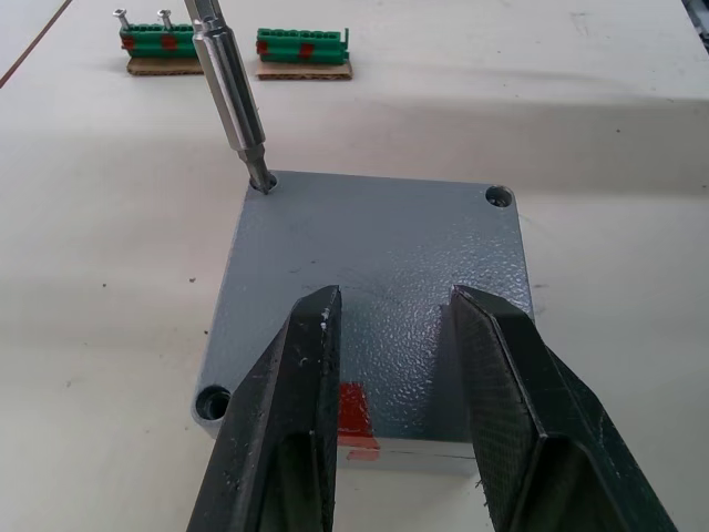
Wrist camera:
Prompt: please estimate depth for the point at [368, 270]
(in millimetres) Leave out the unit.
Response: 109

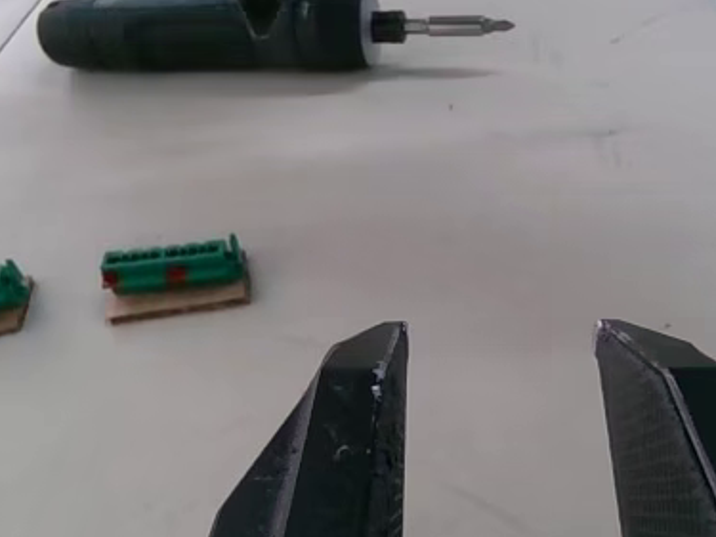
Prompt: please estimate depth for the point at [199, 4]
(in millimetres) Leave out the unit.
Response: 353

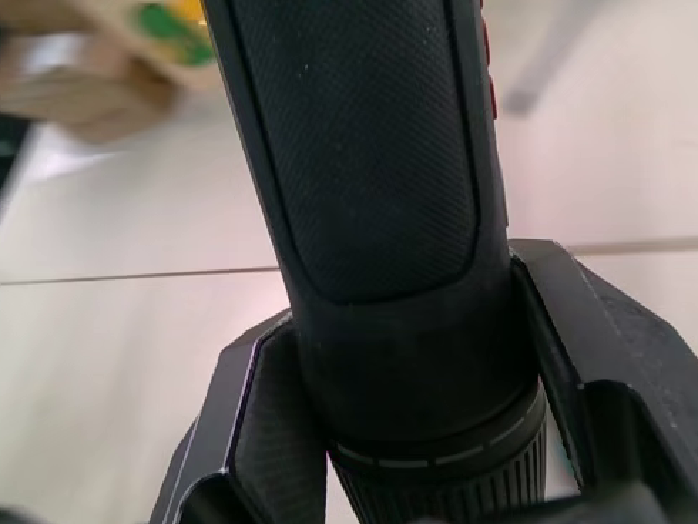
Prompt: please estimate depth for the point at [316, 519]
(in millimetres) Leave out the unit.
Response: 73

